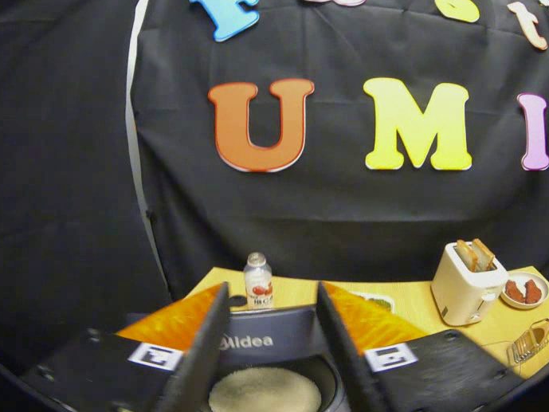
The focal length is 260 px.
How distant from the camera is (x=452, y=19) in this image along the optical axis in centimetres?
43.7

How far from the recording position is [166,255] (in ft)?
2.984

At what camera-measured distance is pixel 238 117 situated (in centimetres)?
70.6

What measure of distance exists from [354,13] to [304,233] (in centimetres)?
79.3

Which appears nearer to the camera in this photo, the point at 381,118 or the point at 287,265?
the point at 381,118

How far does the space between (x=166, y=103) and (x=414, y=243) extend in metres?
0.926

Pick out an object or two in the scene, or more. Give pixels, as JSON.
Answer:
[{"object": "rice cooker", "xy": [268, 389]}]

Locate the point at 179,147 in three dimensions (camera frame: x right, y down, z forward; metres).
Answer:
(-0.307, -0.209, 0.756)

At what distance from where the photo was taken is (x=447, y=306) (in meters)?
0.428

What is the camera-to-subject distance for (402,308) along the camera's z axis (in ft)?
1.692

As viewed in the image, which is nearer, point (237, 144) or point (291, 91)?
point (291, 91)

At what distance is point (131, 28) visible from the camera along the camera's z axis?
0.567 m

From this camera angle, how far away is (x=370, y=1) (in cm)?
49.4

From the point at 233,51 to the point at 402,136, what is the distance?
594mm

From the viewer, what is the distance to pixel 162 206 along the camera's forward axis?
85.5cm

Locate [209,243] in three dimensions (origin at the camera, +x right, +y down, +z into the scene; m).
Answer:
(-0.223, 0.150, 0.855)

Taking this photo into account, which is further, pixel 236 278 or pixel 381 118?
pixel 236 278

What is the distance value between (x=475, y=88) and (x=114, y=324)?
1503 mm
